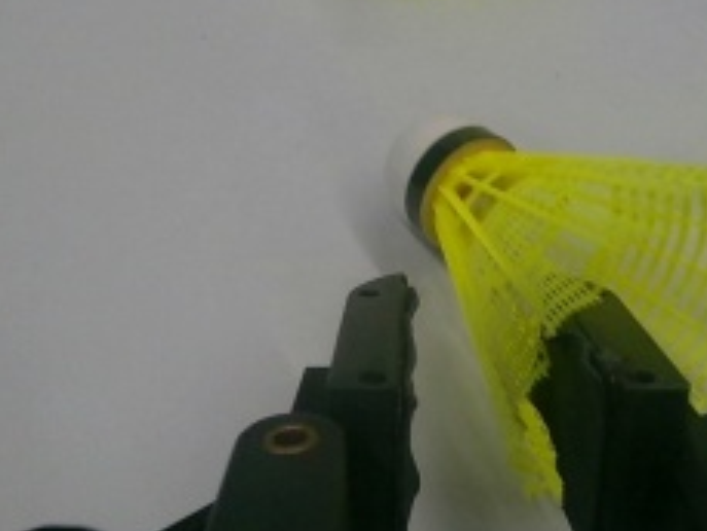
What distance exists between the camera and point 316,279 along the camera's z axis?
0.151m

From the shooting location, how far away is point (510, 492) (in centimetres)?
12.2

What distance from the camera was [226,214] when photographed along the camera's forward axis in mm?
163

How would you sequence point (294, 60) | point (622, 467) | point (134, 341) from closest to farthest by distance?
point (622, 467) < point (134, 341) < point (294, 60)

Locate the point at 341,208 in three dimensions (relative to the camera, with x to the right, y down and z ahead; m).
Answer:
(-0.003, -0.014, 0.162)

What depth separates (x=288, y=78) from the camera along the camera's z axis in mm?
188

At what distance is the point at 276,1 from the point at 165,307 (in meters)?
0.108

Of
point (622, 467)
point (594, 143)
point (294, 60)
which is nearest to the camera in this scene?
point (622, 467)

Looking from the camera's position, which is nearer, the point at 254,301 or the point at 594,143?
the point at 254,301

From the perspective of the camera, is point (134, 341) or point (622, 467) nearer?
point (622, 467)

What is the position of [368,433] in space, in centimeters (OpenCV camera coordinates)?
(0.2, 1.9, 7.5)

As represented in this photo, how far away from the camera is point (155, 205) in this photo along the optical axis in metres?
0.166

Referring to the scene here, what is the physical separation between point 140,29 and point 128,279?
8.8 centimetres

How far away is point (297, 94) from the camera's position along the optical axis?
18.5 centimetres

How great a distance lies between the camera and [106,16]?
0.207 metres

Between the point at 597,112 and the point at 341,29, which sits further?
the point at 341,29

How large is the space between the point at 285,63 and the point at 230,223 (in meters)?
0.057

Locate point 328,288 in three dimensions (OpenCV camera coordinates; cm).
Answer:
(-0.5, 0.5, 15.0)

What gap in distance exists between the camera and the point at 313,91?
0.608ft

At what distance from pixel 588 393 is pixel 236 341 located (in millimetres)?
86

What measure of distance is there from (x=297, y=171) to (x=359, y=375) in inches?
3.92

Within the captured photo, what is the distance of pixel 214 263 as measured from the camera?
0.508ft

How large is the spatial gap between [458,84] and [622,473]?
134 millimetres
